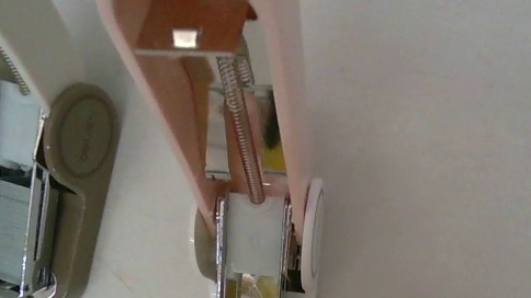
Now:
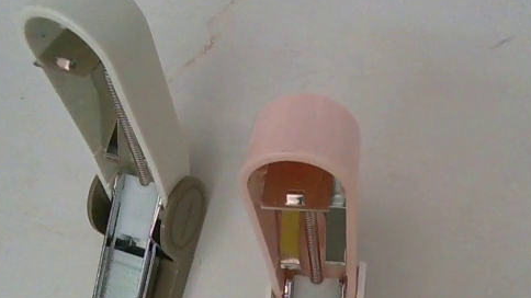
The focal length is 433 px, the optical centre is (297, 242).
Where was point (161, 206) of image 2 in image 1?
[45, 119]
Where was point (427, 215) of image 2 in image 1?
[389, 129]
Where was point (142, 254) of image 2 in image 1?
[29, 184]
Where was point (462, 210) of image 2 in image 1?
[432, 122]
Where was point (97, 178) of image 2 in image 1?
out of view
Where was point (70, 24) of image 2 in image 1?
out of view
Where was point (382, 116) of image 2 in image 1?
[332, 4]
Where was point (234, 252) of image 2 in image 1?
[156, 183]
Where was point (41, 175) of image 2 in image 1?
out of view
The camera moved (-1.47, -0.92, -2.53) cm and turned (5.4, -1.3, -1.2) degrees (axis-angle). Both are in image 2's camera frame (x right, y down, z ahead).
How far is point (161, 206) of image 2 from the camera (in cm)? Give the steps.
Same point in image 1: (45, 119)
Lens distortion: small
With the camera's turn undone = (45, 119) rotated by (-5.4, 1.3, 1.2) degrees = (65, 158)
Parallax in x = 65 − 161 = -96 px
Pixels from centre = 65 − 297 = -232 px
Depth = (focal length × move right − pixels from centre × move ahead) / parallax = (433 × (-1.47) − (-232) × (-2.53)) / (-96) = (-636.51 − 586.96) / (-96) = -1223.47 / (-96) = 12.7 cm
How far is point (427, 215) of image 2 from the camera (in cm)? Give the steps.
Same point in image 1: (389, 129)
Lens distortion: small
With the camera's turn undone = (389, 129) rotated by (-5.4, 1.3, 1.2) degrees = (399, 173)
Parallax in y = 173 − 215 = -42 px
Pixels from centre = 173 − 242 = -69 px
Depth = (focal length × move down − pixels from centre × move ahead) / parallax = (433 × (-0.92) − (-69) × (-2.53)) / (-42) = (-398.36 − 174.57) / (-42) = -572.93 / (-42) = 13.6 cm
